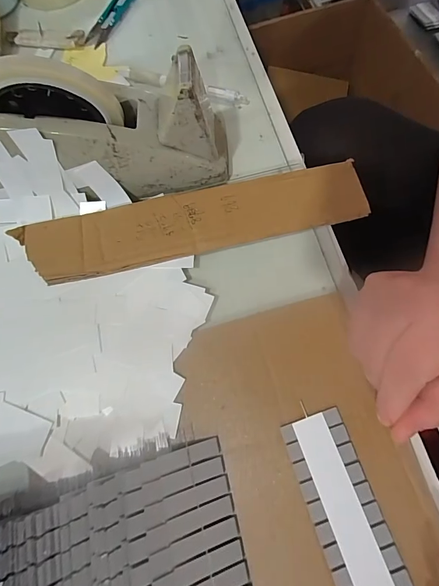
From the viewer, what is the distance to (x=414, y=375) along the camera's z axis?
0.640ft

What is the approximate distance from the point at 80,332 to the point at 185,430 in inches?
4.03

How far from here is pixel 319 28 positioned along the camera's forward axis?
700mm

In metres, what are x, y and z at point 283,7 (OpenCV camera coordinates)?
(0.270, -1.216, 1.303)

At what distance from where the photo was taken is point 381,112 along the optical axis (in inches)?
12.93

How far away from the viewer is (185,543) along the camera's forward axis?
8.91 inches

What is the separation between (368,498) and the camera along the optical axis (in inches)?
9.09

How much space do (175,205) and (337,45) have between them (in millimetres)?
769

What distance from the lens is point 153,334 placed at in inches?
10.64

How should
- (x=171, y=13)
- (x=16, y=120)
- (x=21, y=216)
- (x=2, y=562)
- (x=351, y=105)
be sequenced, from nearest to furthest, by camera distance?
(x=2, y=562), (x=16, y=120), (x=21, y=216), (x=351, y=105), (x=171, y=13)

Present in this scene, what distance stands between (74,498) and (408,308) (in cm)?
21.1

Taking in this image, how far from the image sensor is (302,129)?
335mm

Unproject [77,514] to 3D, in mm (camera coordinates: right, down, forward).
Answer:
(-75, 113, 215)

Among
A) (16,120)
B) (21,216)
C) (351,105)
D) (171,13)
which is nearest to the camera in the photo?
(16,120)

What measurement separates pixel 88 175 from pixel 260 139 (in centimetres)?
15.8

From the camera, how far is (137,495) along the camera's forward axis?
0.23 meters

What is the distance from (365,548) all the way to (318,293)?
151 mm

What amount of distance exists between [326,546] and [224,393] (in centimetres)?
10.0

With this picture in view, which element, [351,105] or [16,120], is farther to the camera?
[351,105]

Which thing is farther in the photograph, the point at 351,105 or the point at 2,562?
the point at 351,105

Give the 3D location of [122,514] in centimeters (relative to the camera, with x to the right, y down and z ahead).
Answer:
(-5.2, 11.7, 22.1)

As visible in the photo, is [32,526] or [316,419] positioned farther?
[316,419]

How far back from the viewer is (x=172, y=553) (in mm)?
223
